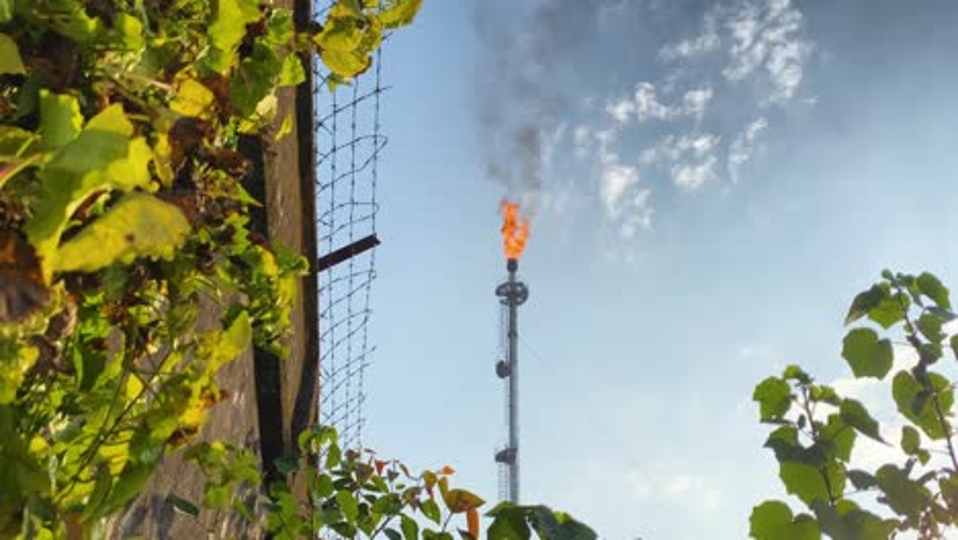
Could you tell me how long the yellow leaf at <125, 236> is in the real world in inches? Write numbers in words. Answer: Four inches
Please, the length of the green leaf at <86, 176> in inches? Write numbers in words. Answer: Four inches
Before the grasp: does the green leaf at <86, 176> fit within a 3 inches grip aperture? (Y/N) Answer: Y
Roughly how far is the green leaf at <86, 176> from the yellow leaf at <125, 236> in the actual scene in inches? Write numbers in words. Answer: Two inches
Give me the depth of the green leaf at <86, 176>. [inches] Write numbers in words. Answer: Thirty-five inches
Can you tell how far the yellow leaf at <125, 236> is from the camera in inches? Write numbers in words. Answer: Thirty-six inches
